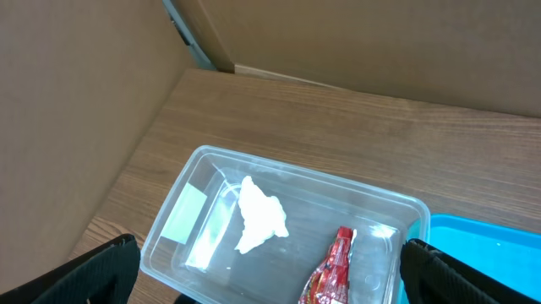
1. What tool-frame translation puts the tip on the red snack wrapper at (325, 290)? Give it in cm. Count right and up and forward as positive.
[6.9, -23.5, 16.2]
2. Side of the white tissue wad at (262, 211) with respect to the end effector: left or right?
left
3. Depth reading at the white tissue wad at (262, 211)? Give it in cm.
39.3
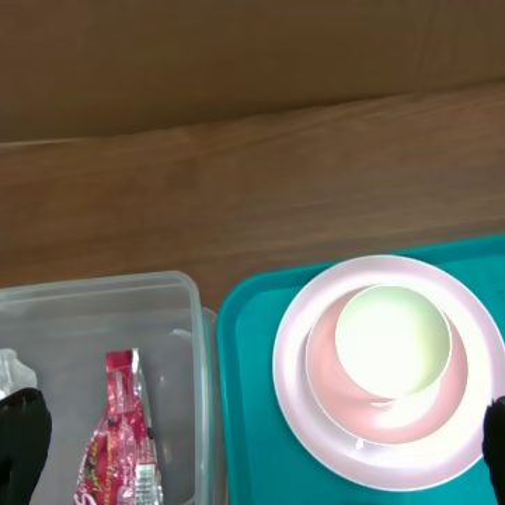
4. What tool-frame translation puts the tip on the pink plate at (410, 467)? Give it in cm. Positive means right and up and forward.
[10.7, -22.3, 16.5]
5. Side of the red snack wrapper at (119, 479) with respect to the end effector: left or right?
left
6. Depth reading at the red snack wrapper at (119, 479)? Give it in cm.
35.7
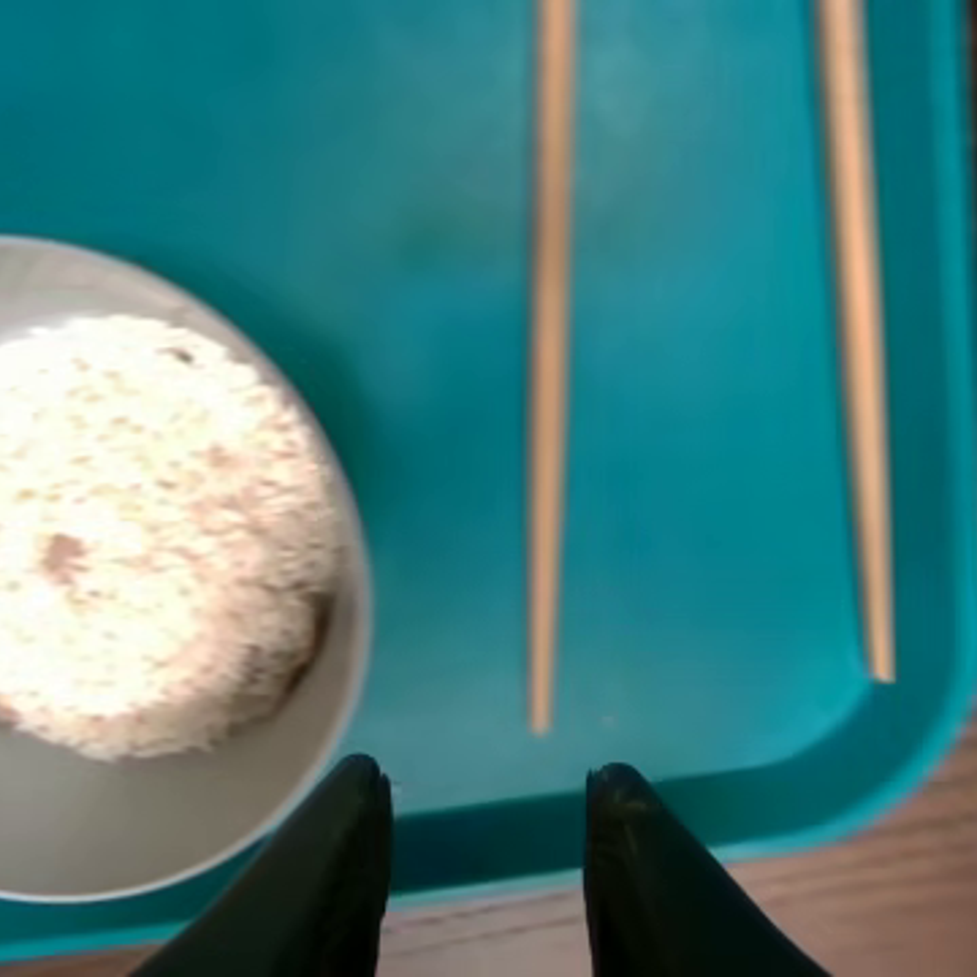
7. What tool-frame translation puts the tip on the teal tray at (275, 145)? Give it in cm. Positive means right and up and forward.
[-4.4, 5.6, 12.3]
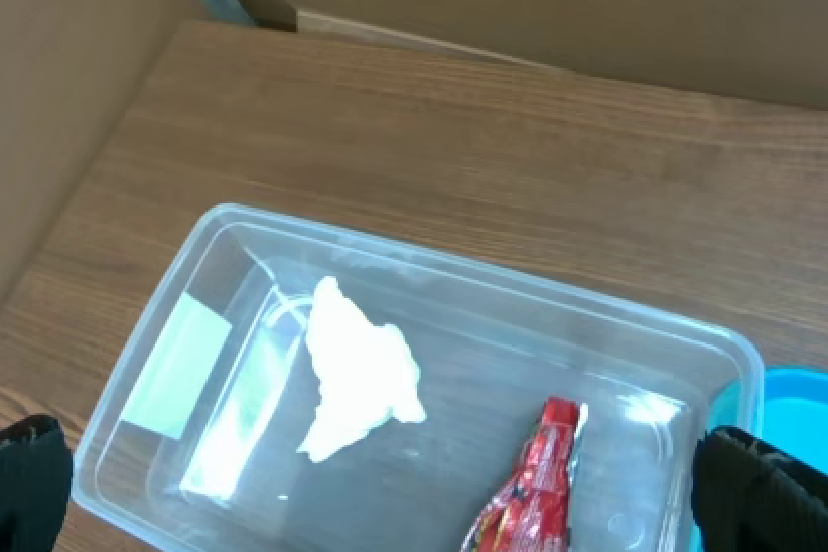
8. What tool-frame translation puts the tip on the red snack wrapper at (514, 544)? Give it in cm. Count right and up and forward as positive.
[6.9, -23.3, 16.4]
